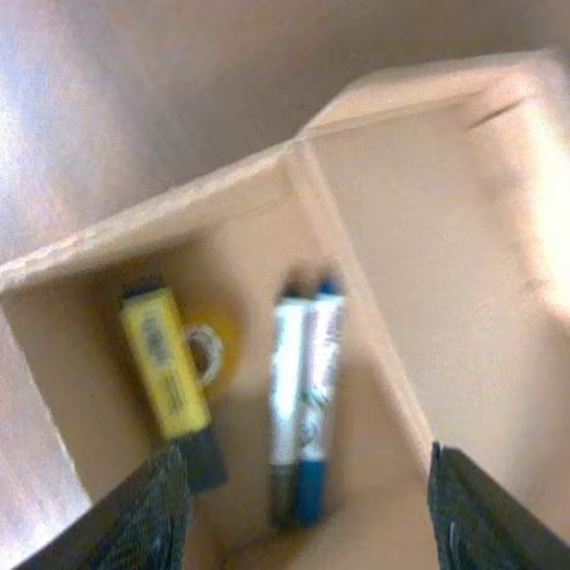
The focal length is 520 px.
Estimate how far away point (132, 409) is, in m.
0.278
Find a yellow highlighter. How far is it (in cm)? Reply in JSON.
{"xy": [149, 315], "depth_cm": 26.9}
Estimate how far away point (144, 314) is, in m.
0.268
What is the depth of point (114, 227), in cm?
20.5
